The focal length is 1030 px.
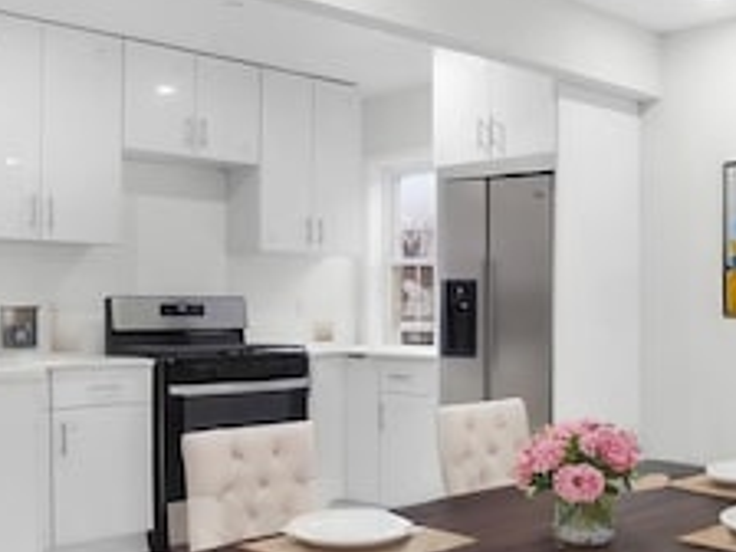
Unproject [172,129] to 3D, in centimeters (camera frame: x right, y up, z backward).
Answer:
(-98, 75, -565)

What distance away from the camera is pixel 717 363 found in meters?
4.52

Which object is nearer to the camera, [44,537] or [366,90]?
[44,537]

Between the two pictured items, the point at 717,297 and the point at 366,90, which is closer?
the point at 717,297

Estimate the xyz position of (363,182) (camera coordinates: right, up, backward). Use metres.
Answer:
(0.00, 0.58, -6.59)

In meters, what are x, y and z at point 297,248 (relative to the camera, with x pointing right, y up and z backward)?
(-0.38, 0.16, -6.17)

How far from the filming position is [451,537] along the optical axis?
2188 millimetres

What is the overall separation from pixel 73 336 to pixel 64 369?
69 centimetres

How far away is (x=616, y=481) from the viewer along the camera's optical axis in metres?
2.08

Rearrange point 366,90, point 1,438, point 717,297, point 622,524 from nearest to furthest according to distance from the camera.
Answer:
point 622,524 < point 1,438 < point 717,297 < point 366,90

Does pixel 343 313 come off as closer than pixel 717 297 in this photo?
No

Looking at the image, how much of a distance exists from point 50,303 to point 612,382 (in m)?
2.93

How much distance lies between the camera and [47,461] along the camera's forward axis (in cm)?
481

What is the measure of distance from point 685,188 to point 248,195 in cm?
258

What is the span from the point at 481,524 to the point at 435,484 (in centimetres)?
309

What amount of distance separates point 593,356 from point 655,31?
1570 millimetres

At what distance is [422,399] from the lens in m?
5.54

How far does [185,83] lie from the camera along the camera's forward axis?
224 inches

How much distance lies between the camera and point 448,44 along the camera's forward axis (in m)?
3.95

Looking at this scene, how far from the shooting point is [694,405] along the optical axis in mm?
4616

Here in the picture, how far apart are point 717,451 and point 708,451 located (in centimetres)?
5

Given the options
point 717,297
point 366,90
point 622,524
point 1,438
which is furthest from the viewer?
point 366,90

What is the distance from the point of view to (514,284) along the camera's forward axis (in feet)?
16.0
